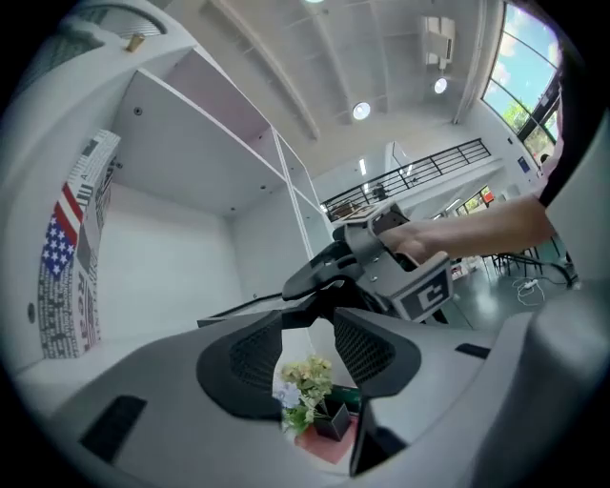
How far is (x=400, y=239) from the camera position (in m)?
0.140

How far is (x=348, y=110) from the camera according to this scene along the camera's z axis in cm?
364.5

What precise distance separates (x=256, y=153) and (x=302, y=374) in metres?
0.648

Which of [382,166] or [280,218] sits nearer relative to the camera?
[280,218]

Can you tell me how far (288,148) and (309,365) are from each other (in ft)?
2.895

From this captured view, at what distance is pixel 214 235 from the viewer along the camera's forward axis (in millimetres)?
384

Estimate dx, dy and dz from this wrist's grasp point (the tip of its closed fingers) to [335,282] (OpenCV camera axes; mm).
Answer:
(24, -7, 46)

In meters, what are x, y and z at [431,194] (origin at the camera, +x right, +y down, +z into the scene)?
(3.657, -1.360, 3.326)

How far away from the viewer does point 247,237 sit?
1.356ft

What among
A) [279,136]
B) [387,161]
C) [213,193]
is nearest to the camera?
[213,193]

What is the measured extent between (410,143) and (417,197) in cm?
246.0

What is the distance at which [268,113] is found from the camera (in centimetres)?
332.2

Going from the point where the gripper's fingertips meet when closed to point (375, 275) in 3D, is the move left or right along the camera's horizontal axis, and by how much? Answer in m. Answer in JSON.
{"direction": "right", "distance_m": 0.049}

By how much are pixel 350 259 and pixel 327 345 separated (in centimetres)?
59.0

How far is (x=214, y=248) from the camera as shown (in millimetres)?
371

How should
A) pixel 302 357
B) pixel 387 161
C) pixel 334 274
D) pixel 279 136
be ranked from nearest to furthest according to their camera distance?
pixel 334 274 → pixel 302 357 → pixel 279 136 → pixel 387 161

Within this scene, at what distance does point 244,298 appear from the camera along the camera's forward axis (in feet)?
1.263

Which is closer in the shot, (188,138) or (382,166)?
(188,138)

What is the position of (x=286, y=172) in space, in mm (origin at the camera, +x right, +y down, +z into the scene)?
(-61, -212, 413)

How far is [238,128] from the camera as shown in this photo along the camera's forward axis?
436 millimetres

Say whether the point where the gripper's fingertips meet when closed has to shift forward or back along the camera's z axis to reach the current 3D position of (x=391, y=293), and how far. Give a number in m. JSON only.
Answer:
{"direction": "back", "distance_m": 0.019}

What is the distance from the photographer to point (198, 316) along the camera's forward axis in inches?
10.22

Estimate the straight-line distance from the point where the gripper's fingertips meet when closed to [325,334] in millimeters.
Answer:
573

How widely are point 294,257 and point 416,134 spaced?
659.5 centimetres

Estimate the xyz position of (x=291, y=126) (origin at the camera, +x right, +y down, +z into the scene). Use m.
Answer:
(-0.488, -3.739, 3.933)

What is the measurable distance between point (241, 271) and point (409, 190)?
4762mm

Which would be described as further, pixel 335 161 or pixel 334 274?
pixel 335 161
